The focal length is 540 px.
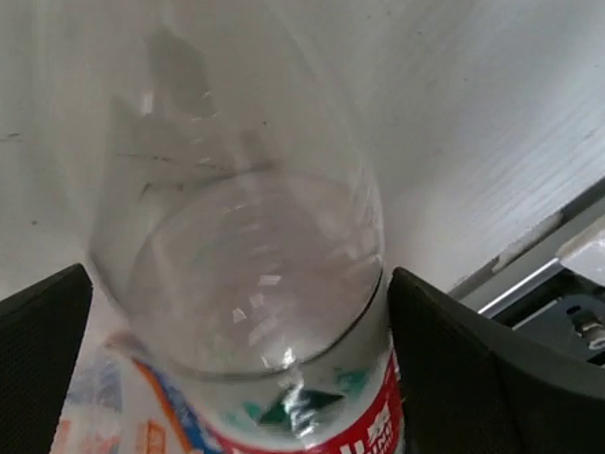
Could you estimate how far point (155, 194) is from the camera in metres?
0.15

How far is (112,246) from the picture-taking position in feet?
0.54

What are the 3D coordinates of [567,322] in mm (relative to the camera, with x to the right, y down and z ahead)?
(122, 44, 257)

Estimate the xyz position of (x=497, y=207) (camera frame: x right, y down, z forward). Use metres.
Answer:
(0.067, -0.007, 0.191)

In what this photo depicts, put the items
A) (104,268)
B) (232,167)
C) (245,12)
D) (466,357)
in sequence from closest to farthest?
(466,357)
(245,12)
(232,167)
(104,268)

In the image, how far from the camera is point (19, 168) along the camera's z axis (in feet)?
0.46

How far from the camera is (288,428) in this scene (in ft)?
0.41

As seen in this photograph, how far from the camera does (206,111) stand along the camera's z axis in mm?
137

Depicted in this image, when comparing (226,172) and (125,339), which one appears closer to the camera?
(226,172)

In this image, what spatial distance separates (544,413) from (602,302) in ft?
0.69

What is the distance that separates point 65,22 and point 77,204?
0.184 feet

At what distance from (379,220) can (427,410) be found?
0.08 meters

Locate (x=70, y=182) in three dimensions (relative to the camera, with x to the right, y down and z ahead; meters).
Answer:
(-0.065, -0.013, 0.146)

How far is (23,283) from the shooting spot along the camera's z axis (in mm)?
173

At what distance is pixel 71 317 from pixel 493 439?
0.326 ft

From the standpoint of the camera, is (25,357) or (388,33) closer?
(25,357)

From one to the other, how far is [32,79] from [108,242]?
57 millimetres

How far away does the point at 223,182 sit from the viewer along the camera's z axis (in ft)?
0.48

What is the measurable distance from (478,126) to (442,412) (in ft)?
0.29

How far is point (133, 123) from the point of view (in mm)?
136

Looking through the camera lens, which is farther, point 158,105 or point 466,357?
point 158,105

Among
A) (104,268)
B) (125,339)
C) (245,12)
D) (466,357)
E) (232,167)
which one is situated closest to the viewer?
(466,357)

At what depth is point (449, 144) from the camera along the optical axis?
0.540 ft
